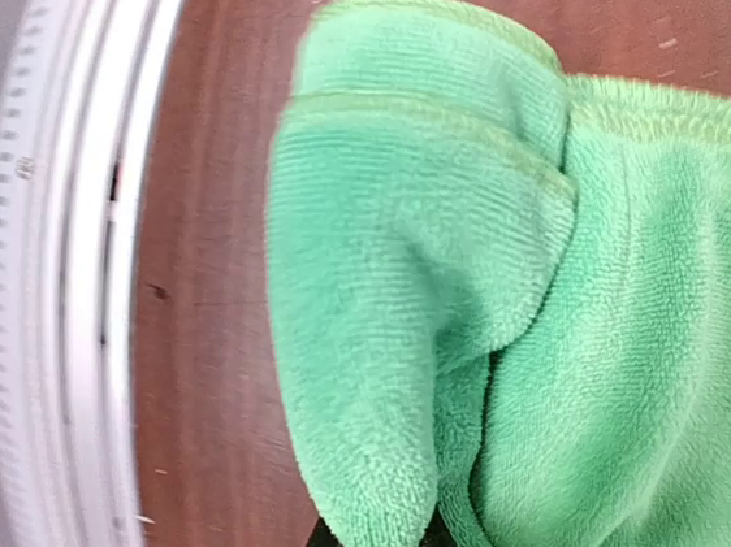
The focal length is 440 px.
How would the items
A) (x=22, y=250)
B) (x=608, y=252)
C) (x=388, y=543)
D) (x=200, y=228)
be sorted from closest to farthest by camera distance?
(x=388, y=543) → (x=608, y=252) → (x=200, y=228) → (x=22, y=250)

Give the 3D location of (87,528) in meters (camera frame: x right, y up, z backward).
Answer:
(-0.140, -0.128, -0.166)

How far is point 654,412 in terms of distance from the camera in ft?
0.266

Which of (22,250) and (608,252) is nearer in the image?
(608,252)

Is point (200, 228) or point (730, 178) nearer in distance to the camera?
point (730, 178)

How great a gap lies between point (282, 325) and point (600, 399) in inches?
2.75

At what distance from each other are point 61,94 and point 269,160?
0.120 metres

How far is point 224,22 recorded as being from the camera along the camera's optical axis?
127 millimetres

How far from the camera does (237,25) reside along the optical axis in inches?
4.95

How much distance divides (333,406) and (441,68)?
0.216 ft

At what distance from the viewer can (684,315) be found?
0.080 meters

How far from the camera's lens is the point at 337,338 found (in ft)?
0.235

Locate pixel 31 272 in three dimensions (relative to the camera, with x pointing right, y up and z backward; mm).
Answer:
(-151, 1, -161)

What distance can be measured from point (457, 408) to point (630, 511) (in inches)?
2.12

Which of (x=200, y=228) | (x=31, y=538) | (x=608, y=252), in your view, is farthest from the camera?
(x=31, y=538)

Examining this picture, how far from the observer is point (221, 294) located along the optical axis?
0.131 m

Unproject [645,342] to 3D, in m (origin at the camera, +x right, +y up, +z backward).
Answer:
(0.062, -0.015, -0.083)

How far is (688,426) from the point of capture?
0.081 m

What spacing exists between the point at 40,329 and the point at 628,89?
0.235 meters

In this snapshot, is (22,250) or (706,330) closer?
(706,330)

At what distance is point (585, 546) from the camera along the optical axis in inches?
3.28

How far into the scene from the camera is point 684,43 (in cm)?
8.7
